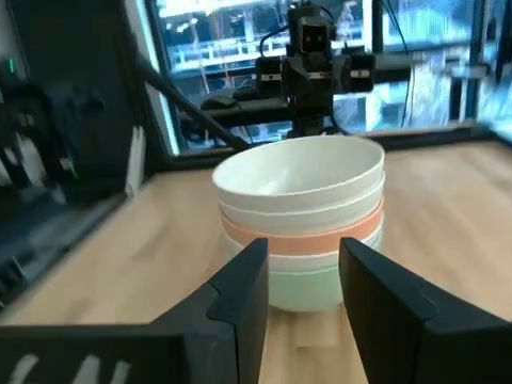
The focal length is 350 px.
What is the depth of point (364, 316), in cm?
8.3
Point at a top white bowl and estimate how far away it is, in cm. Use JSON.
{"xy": [303, 174], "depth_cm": 36.6}
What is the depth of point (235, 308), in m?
0.062
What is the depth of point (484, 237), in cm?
41.5
